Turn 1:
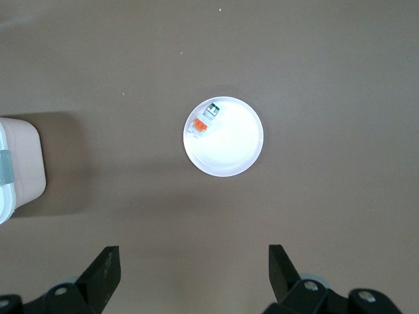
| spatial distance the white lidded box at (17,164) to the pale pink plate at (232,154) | 45.7 cm |
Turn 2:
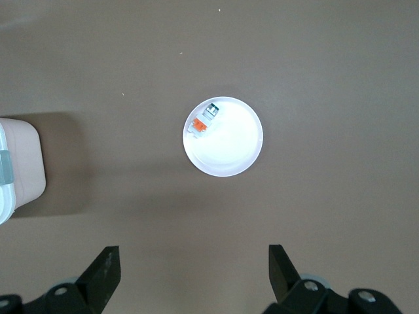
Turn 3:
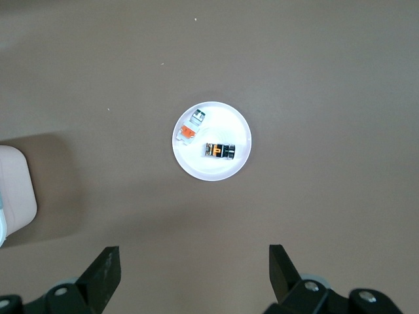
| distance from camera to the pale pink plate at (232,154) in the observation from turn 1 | 60.1 cm |
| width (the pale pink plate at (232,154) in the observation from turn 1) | 18.7 cm |
